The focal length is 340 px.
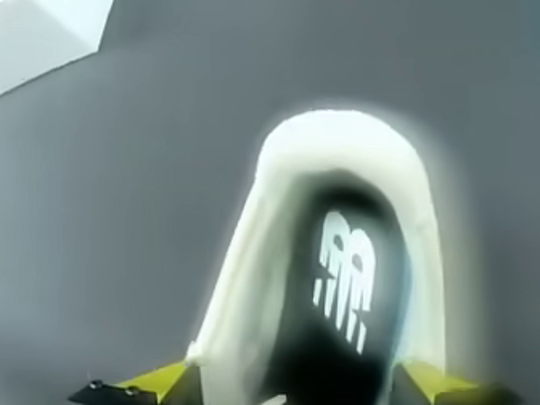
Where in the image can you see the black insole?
(336, 319)

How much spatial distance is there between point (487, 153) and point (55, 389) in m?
0.374

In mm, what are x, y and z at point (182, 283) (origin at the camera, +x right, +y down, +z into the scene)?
(-55, 49, 203)

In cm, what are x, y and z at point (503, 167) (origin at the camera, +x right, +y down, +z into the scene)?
(14.3, -2.5, 17.3)

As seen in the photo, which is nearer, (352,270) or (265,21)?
(352,270)

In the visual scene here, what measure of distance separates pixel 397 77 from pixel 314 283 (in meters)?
0.139

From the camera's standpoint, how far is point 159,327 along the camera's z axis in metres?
0.202

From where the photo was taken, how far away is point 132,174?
0.221 meters

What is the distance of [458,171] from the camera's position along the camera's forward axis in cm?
17.9

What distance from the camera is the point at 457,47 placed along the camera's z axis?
0.189 metres

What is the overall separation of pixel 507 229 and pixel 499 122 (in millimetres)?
68

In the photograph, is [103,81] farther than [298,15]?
Yes

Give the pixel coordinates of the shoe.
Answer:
(336, 166)

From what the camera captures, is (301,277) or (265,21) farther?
(265,21)

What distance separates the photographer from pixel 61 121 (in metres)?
0.246

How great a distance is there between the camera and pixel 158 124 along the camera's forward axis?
22.2 centimetres

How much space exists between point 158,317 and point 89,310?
0.063 m

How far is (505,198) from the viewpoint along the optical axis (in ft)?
0.558

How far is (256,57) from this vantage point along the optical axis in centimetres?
21.5
